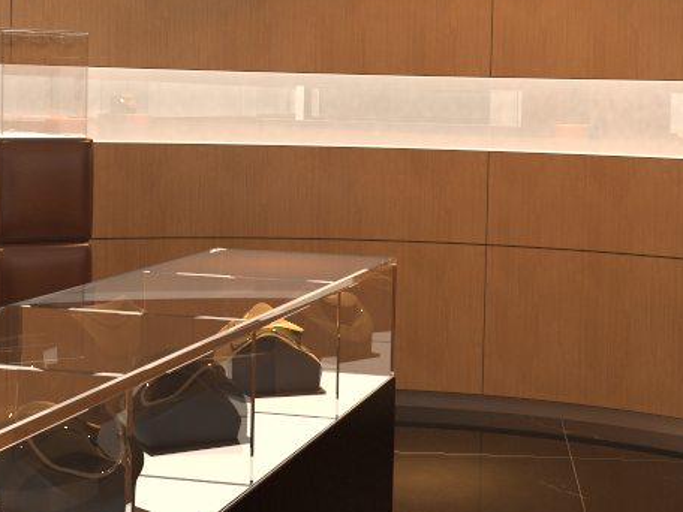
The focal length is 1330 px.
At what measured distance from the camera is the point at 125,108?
720cm

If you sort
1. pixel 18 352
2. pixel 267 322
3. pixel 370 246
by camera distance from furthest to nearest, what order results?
pixel 370 246
pixel 267 322
pixel 18 352

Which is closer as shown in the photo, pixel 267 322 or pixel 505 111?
pixel 267 322

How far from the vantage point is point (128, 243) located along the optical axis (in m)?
7.29

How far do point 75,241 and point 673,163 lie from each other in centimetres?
301

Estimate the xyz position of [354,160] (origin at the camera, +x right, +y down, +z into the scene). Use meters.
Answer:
(0.07, -0.53, 7.37)

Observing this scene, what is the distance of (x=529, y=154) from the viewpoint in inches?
281

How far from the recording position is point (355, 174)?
7373 mm

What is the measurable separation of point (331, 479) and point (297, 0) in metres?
4.19

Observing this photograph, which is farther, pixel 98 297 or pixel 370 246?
pixel 370 246

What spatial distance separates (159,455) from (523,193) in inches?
192

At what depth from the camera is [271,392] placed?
311 centimetres

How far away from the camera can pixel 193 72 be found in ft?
23.9

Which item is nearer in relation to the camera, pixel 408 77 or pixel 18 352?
pixel 18 352

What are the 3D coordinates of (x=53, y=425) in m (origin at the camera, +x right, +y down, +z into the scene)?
(-0.44, 0.26, 2.12)

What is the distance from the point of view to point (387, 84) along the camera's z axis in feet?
24.0

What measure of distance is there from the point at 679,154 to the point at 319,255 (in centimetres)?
316

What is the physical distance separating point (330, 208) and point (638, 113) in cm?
178

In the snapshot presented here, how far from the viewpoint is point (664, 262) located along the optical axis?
684cm

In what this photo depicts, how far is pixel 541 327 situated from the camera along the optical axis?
23.7ft

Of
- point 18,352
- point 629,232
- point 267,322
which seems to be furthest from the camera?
point 629,232

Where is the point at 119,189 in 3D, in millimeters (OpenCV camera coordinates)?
(-1192, -363, 7242)

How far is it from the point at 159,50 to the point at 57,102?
1080 mm
